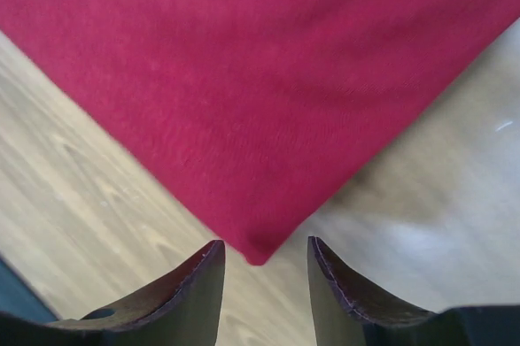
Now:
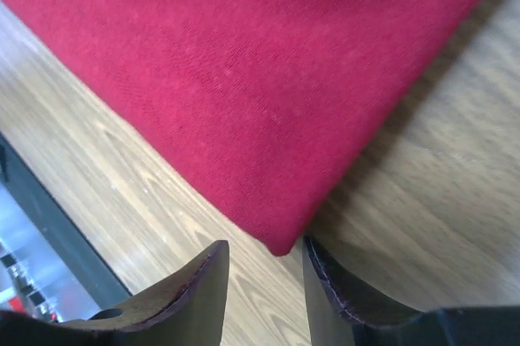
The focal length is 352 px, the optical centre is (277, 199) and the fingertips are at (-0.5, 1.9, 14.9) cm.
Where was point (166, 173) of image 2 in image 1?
[136, 190]
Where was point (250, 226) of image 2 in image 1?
[234, 237]
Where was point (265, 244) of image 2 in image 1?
[243, 254]
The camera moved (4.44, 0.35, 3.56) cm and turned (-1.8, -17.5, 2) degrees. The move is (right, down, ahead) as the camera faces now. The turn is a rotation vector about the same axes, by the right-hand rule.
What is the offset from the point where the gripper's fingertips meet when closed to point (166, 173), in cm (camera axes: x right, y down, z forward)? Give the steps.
In image 1: (136, 190)
Lens distortion: small
Without the rotation = (136, 190) rotated by (1.8, 17.5, -2) degrees = (250, 183)
Parallax in x = 250 − 166 = 84 px
Pixels from centre = 250 − 277 = -27 px
Depth = (focal length × move right − pixels from centre × move ahead) / parallax = (352 × 4.44 − (-27) × 3.56) / 84 = (1562.88 − (-96.12)) / 84 = 1659 / 84 = 19.8 cm
Right of the camera = (x − centre x) × depth / focal length = (166 − 277) × 19.8 / 352 = -6.2 cm
Down from the camera = (y − centre y) × depth / focal length = (173 − 199) × 19.8 / 352 = -1.5 cm
Offset = (right, down, depth) − fingertips = (-6.2, -1.5, 19.8) − (-0.5, 1.9, 14.9) = (-5.7, -3.4, 4.9) cm
Between the fingers? no
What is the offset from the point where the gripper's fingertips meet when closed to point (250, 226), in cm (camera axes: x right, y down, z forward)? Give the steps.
In image 1: (234, 237)
Lens distortion: small
Without the rotation = (234, 237) rotated by (1.8, 17.5, -2) degrees = (344, 226)
Parallax in x = 344 − 250 = 94 px
Pixels from centre = 344 − 277 = 67 px
Depth = (focal length × move right − pixels from centre × move ahead) / parallax = (352 × 4.44 − 67 × 3.56) / 94 = (1562.88 − 238.52) / 94 = 1324.36 / 94 = 14.1 cm
Right of the camera = (x − centre x) × depth / focal length = (250 − 277) × 14.1 / 352 = -1.1 cm
Down from the camera = (y − centre y) × depth / focal length = (226 − 199) × 14.1 / 352 = 1.1 cm
Offset = (right, down, depth) − fingertips = (-1.1, 1.1, 14.1) − (-0.5, 1.9, 14.9) = (-0.6, -0.8, -0.8) cm
Between the fingers? maybe
